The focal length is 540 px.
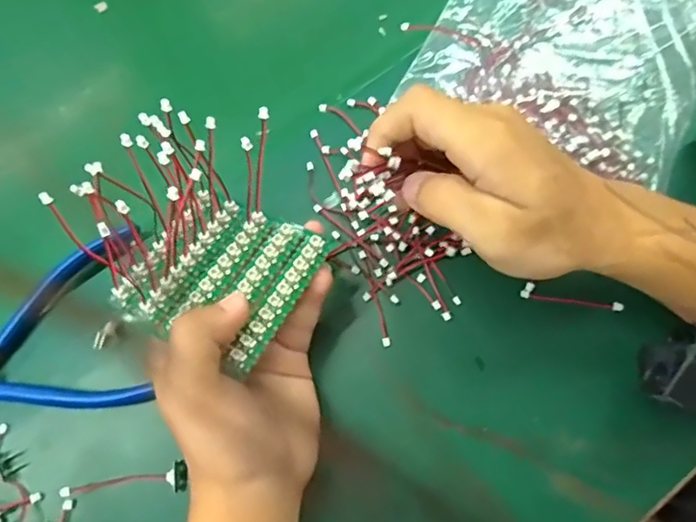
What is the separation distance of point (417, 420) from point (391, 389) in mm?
22

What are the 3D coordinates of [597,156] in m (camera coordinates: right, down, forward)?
(0.146, -0.061, 0.304)

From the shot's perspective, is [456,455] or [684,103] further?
[684,103]

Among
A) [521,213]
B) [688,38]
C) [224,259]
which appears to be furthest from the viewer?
[688,38]

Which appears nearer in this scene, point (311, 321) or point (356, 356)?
point (311, 321)

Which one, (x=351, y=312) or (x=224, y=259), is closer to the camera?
(x=224, y=259)

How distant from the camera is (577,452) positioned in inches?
10.99

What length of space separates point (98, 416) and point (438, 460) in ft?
0.616

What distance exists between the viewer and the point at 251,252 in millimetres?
276

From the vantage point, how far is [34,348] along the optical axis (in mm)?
325

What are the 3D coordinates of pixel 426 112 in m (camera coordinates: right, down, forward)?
(0.033, -0.062, 0.223)

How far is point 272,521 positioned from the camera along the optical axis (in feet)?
0.779

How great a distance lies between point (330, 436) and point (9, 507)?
0.559 ft

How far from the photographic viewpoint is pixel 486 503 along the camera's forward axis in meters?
0.284

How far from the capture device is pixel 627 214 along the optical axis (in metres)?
0.242

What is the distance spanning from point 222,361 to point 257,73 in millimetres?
962

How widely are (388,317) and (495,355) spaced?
64 mm

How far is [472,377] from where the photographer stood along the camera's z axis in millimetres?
299

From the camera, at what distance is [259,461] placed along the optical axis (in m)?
0.238

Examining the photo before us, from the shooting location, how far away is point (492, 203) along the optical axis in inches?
8.78

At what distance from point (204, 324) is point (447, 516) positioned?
168 millimetres

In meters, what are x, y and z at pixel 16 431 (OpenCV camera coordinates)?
(-0.181, 0.093, 0.306)

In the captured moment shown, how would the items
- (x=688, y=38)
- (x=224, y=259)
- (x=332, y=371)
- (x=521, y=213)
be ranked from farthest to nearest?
(x=688, y=38) > (x=332, y=371) > (x=224, y=259) > (x=521, y=213)
